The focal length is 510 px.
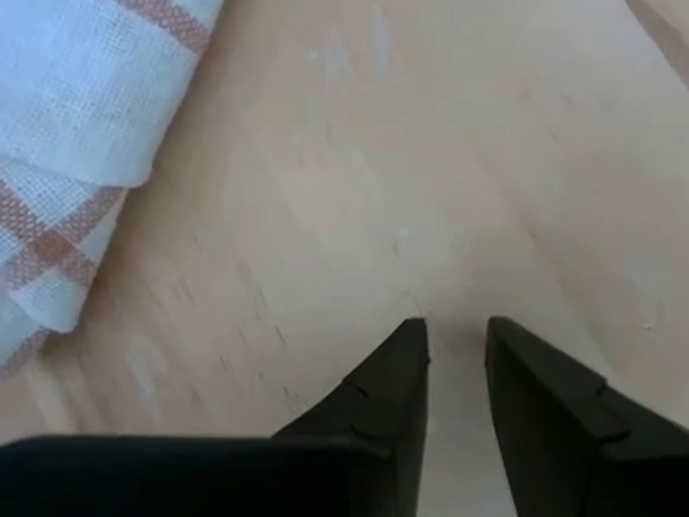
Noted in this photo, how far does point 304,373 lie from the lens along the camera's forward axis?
12.9 centimetres

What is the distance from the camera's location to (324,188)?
13.2 cm

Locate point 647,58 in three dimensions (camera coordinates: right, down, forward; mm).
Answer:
(70, -46, 109)

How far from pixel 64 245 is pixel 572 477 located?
11.2 cm

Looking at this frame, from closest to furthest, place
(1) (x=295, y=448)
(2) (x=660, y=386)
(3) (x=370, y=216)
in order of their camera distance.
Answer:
(1) (x=295, y=448) → (2) (x=660, y=386) → (3) (x=370, y=216)

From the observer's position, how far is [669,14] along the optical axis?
10.8 centimetres

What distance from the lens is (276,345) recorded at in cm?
13.2

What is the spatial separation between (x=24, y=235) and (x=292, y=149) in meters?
0.063

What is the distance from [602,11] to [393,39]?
0.050 m

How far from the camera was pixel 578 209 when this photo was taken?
0.112m

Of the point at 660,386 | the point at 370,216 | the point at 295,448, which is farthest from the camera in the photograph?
the point at 370,216

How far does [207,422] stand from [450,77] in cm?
10.7

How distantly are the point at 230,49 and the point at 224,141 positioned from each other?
26 mm

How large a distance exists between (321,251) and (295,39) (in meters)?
0.057

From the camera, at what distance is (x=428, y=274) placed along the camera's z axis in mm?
121

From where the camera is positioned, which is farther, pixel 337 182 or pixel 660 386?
pixel 337 182

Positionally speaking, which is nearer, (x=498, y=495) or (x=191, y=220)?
(x=498, y=495)

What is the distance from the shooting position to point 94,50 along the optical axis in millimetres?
114

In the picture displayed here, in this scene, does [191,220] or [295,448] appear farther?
[191,220]

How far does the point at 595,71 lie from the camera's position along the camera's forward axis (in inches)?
4.42

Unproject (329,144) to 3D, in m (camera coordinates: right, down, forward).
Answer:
(-0.004, -0.029, 0.132)

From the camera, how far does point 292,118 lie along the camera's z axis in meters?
0.136

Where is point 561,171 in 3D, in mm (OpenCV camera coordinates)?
(51, -20, 114)
